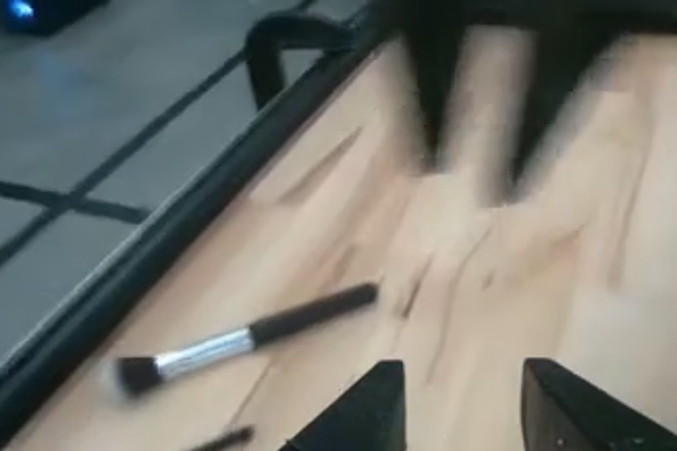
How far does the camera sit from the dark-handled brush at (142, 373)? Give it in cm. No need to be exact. 32
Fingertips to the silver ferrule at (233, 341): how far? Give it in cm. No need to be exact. 25
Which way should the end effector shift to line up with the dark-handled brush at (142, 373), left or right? left
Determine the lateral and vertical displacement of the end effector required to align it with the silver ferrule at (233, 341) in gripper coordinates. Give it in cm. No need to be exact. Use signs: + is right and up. [-10, -9]
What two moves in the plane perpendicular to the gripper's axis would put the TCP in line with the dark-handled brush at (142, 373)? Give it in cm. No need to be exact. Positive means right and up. [-14, -10]
